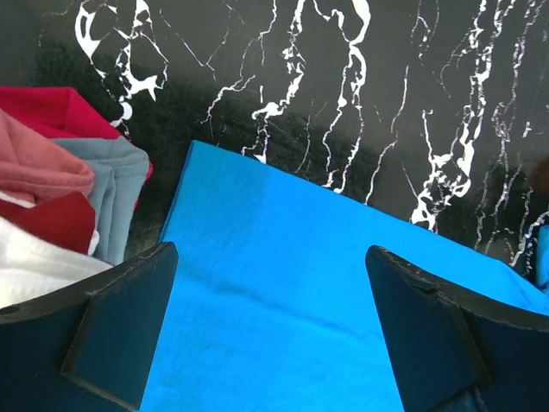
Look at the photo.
In this picture, how far from the camera is the spot at 50,387, in cm?
Answer: 7 cm.
How far from the camera would you say the spot at 365,100 is, in cm?
Answer: 26 cm.
Which one is more distant from the lens: the spot at 412,364 or the spot at 416,197?
Answer: The spot at 416,197.
So how far away from us is the spot at 16,384 in this picture, in cm?
Answer: 6 cm.
10 cm — is the spot at 190,64 closer than that to the camera? Answer yes or no.
Answer: No.
Guess how far the spot at 282,353 is from the lens. Give it in cm.
Answer: 26 cm.
Using depth, how far is the spot at 416,197 from the spot at 412,364, in cm?
Answer: 21 cm.
